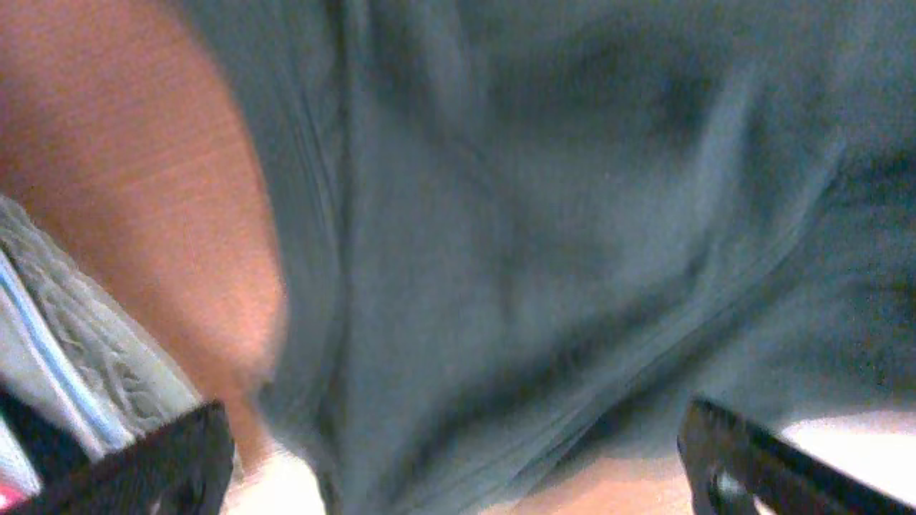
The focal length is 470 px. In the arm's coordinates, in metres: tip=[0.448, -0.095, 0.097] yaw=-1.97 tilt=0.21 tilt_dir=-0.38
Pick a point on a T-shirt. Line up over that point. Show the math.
T-shirt: pixel (593, 180)
Going straight down, the gripper lands at: (459, 277)
Gap right in the image ≈ 0.054 m
Gap up in the image ≈ 0.041 m
Image right, in the arm's axes = (cos(yaw), sin(yaw)) = (cos(-1.97), sin(-1.97)) = (-0.389, -0.921)
Image up, in the arm's axes = (-sin(yaw), cos(yaw)) = (0.921, -0.389)
Move = gap right × image right + gap up × image up = 0.054 × (-0.389, -0.921) + 0.041 × (0.921, -0.389) = (0.017, -0.066) m
Target = tip + move = (0.448, -0.095) + (0.017, -0.066) = (0.465, -0.161) m
Length of the move = √(0.017² + (-0.066)²) = 0.068 m
Lined up before the move (within 0.02 m)? 0.068 ≥ 0.02, so no
